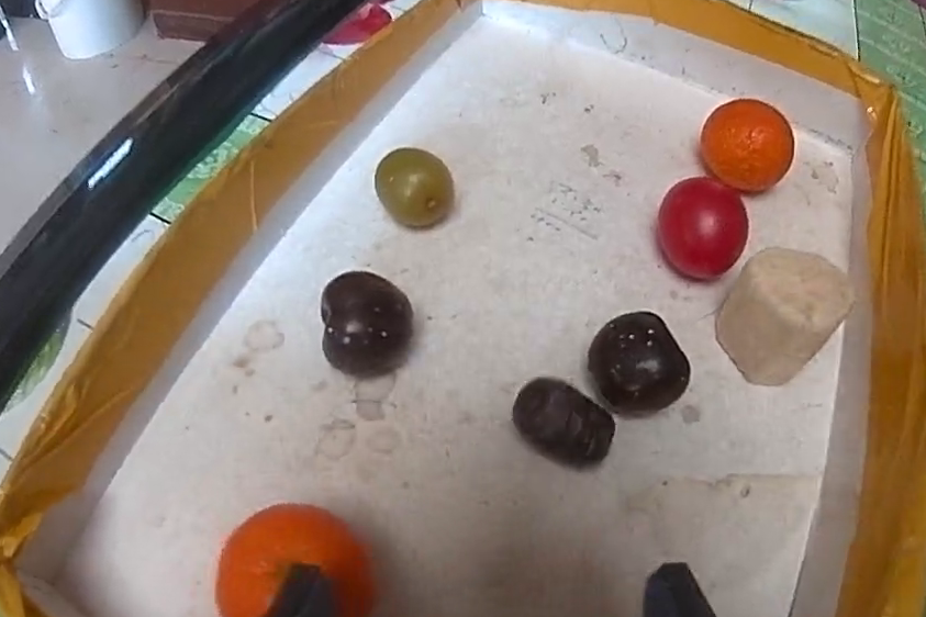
Which side, left or right, should the arm veer to deliberately nudge the tomato near (700, 230)?
right
Which way should a virtual pan shift the view, left or right, so that the tomato near (700, 230) drifts toward the edge?
left
